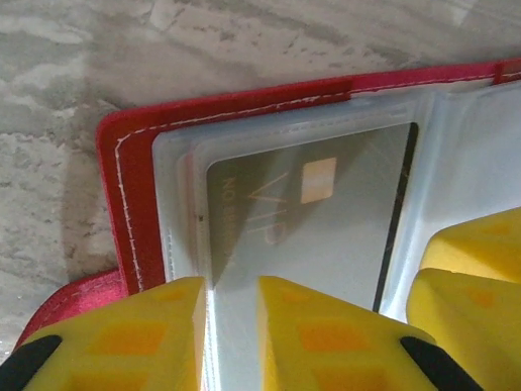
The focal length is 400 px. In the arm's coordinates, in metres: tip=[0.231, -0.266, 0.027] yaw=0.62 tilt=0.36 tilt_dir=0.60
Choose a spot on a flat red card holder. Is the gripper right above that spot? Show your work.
Flat red card holder: pixel (132, 179)
Going straight down, the gripper lands at: (223, 282)
Error right in the image: about -0.019 m
Error up in the image: about 0.031 m
Image right, in the arm's axes = (cos(yaw), sin(yaw)) = (cos(0.62), sin(0.62)) = (0.814, 0.581)
Image up, in the arm's axes = (-sin(yaw), cos(yaw)) = (-0.581, 0.814)
Move = error right * image right + error up * image up = -0.019 * (0.814, 0.581) + 0.031 * (-0.581, 0.814) = (-0.033, 0.014) m
New position = tip + move = (0.231, -0.266) + (-0.033, 0.014) = (0.198, -0.252) m
Length of the move = sqrt((-0.033)^2 + 0.014^2) = 0.036 m
Lined up (within 0.02 m)? 0.036 >= 0.02, so no
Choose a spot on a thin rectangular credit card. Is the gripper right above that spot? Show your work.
Thin rectangular credit card: pixel (301, 219)
Going straight down, the gripper lands at: (223, 282)
Error right in the image: about 0.021 m
Error up in the image: about 0.013 m
Image right, in the arm's axes = (cos(yaw), sin(yaw)) = (cos(0.62), sin(0.62)) = (0.814, 0.581)
Image up, in the arm's axes = (-sin(yaw), cos(yaw)) = (-0.581, 0.814)
Move = error right * image right + error up * image up = 0.021 * (0.814, 0.581) + 0.013 * (-0.581, 0.814) = (0.010, 0.023) m
New position = tip + move = (0.231, -0.266) + (0.010, 0.023) = (0.241, -0.243) m
Length of the move = sqrt(0.010^2 + 0.023^2) = 0.025 m
Lined up (within 0.02 m)? 0.025 >= 0.02, so no
